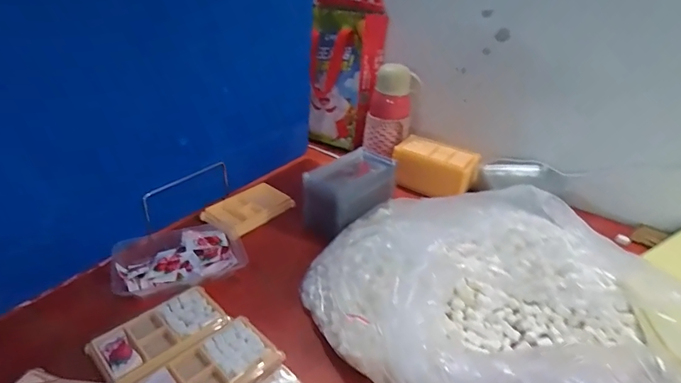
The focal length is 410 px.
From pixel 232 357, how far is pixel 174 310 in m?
0.098

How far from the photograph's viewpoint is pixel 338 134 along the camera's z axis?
0.952 metres

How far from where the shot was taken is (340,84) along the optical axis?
2.928ft

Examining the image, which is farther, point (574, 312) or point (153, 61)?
point (574, 312)

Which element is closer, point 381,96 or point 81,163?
point 81,163

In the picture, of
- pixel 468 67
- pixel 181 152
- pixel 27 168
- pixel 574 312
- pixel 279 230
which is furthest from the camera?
pixel 468 67

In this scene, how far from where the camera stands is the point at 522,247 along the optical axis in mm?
557

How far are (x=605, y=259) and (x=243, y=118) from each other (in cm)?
53.7

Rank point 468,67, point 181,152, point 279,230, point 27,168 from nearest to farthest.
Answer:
point 27,168, point 181,152, point 279,230, point 468,67

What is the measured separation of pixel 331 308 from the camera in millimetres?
476

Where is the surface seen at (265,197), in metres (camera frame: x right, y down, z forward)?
(-0.129, 0.010, 0.700)

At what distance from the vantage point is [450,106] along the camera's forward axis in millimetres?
825

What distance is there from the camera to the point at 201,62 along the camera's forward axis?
1.351 feet

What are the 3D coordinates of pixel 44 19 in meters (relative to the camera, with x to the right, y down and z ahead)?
(-0.197, -0.115, 0.271)

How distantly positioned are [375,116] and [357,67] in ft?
0.404

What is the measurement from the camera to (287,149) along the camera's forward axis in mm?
804

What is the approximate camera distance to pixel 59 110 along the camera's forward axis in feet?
1.284

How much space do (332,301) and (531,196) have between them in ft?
1.058

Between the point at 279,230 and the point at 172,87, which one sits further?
the point at 279,230

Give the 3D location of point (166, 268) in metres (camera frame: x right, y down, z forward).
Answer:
(-0.232, 0.103, 0.543)

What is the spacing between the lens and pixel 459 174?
71.7 cm

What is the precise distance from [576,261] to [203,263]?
497 mm

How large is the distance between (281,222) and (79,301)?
0.975 feet
